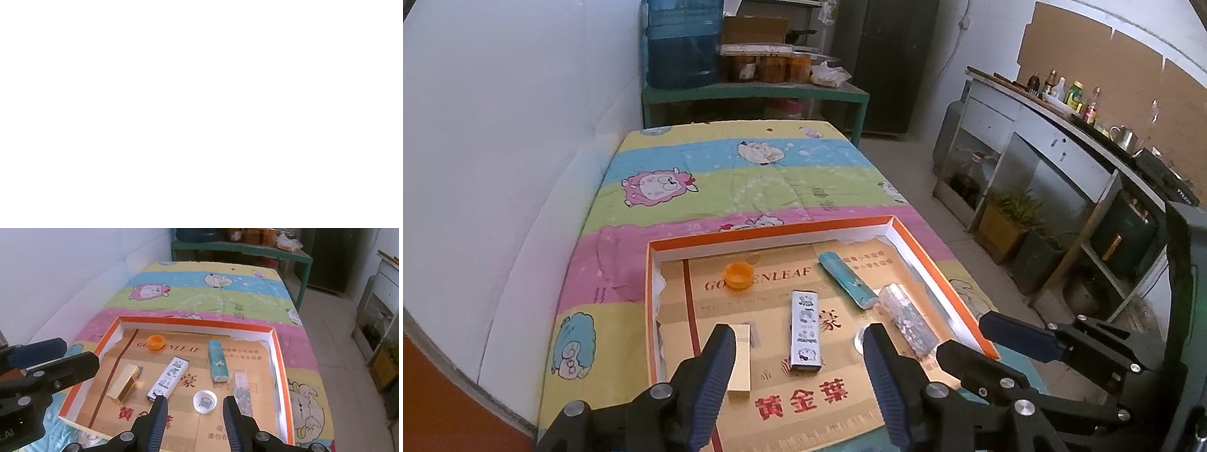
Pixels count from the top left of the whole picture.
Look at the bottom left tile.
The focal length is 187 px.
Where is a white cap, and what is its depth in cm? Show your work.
Position in the image: (204, 401)
Opposite edges: (193, 401), (217, 401)
Apparent span = 217 - 193 = 24 px
Actual span ~ 3.2 cm
Distance from the camera = focal length * actual span / apparent span = 187 * 3.2 / 24 = 24.9 cm
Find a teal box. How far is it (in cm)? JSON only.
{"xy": [218, 361], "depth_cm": 28.1}
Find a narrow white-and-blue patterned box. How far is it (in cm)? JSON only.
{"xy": [168, 379], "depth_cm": 25.6}
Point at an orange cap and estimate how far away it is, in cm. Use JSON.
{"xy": [156, 342], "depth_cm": 32.4}
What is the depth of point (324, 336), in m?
1.142
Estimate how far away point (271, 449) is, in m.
0.068
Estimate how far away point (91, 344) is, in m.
0.337
